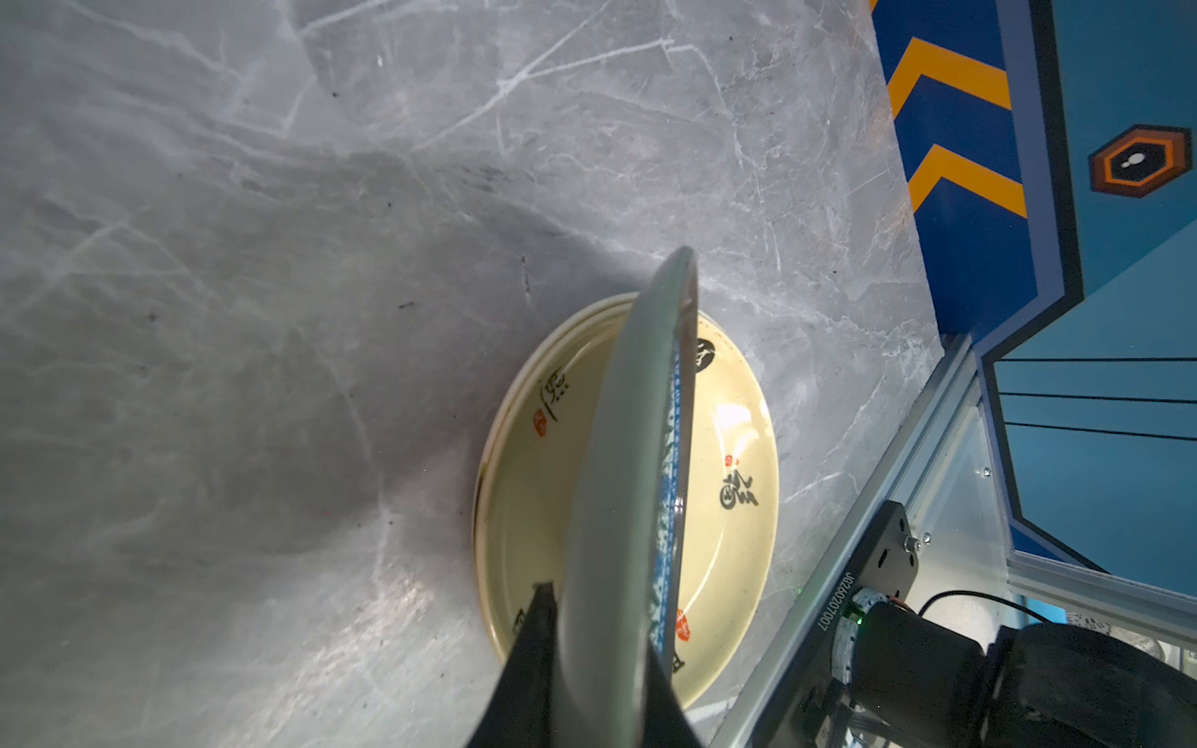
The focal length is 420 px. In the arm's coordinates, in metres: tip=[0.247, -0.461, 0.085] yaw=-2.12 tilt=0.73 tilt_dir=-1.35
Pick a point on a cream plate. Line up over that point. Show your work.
Cream plate: at (726, 518)
Going straight down, the gripper lands at: (495, 538)
Error right in the picture ≈ 0.120 m
Error up in the picture ≈ -0.017 m, after correcting for the viewing angle (in raw pixels, the point is above the landing spot)
Picture right, in the arm's axes = (cos(yaw), sin(yaw)) = (cos(-2.12), sin(-2.12)) = (-0.522, -0.853)
Picture up, in the arm's axes = (-sin(yaw), cos(yaw)) = (0.853, -0.522)
Move = error right · picture right + error up · picture up = 0.120 · (-0.522, -0.853) + (-0.017) · (0.853, -0.522) = (-0.077, -0.093) m
Goal = tip + move = (0.247, -0.461) + (-0.077, -0.093) = (0.170, -0.554) m
Distance to move = √((-0.077)² + (-0.093)²) = 0.121 m
Lined up already (within 0.02 m)? 0.121 ≥ 0.02, so no
